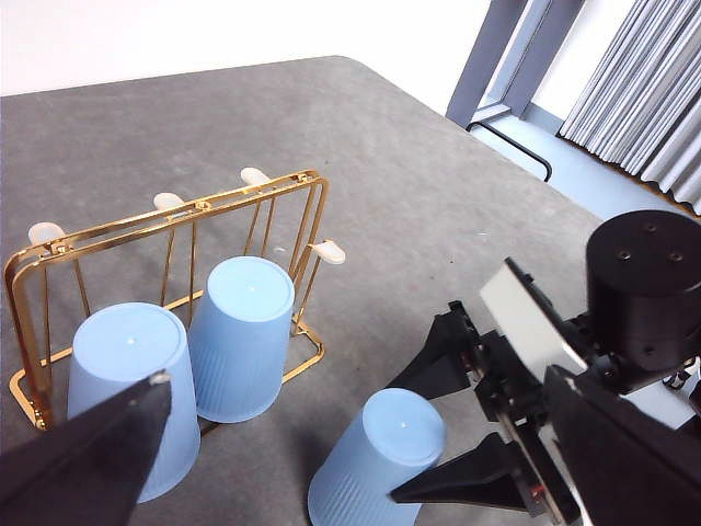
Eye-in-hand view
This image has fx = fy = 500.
**Of the point at x=272, y=55 and the point at x=264, y=117, is the latter farther from the camera?**
Nope.

**Of the point at x=391, y=168 and the point at x=188, y=380, is the latter farther from the camera?**
Nope.

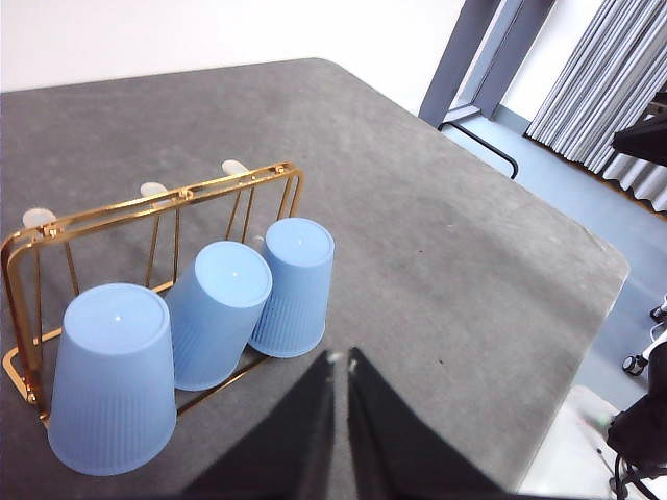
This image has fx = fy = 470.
**Of the point at x=190, y=424 and the point at x=376, y=96, is the latter farther from the camera?**
Yep.

**Of the point at x=59, y=299 and the point at x=116, y=105, is the latter farther from the camera?**
Yep.

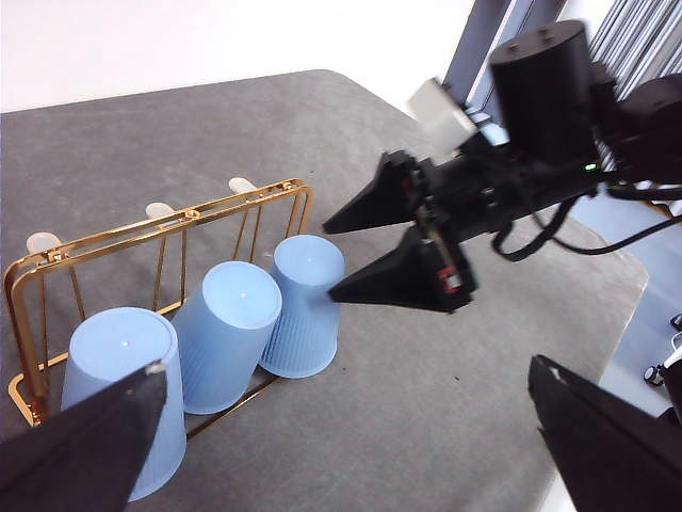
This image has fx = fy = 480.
**Of the point at x=455, y=345 and the point at x=32, y=416, is the latter farther from the camera?**
Nope.

**Of the point at x=339, y=285 and the point at x=334, y=389, is the latter farther from the camera?**
Yep.

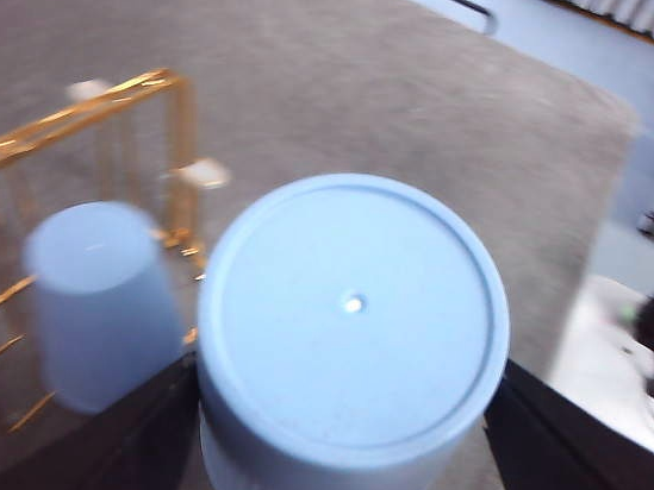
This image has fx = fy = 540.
**Of the point at x=343, y=344 and the point at x=543, y=95, is the latter farther from the camera?**
Yep.

**Of the point at x=262, y=452 and the point at x=540, y=256, is the latter farther from the camera?**
Yep.

